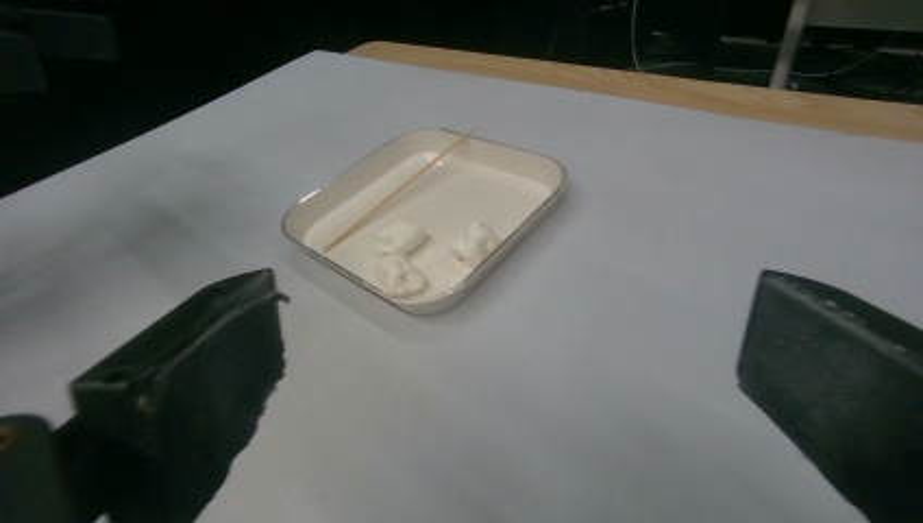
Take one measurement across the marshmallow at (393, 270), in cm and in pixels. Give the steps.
Physical size ≈ 2.9 cm
Opposite edges: (381, 258), (415, 292)
Size in the image = sqrt((415 - 381)^2 + (292 - 258)^2) = 48 px
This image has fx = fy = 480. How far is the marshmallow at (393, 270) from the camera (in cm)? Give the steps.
Distance = focal length * physical size / size in the image = 480 * 2.9 / 48 = 29.0 cm
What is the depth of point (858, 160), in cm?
29.2
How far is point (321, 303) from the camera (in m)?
0.278
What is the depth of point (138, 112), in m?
0.882
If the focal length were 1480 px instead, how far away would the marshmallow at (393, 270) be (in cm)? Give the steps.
Distance = focal length * physical size / size in the image = 1480 * 2.9 / 48 = 89.4 cm
